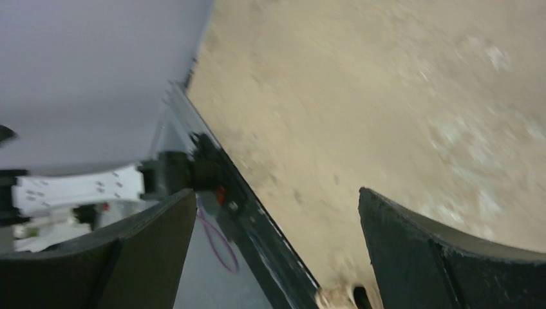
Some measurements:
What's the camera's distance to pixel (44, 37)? about 20.2 inches
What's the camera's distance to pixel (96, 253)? about 2.7 inches
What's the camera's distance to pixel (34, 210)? about 17.1 inches
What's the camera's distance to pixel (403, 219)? about 3.9 inches
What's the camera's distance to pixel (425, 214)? about 11.6 inches
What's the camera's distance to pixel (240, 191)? about 20.3 inches
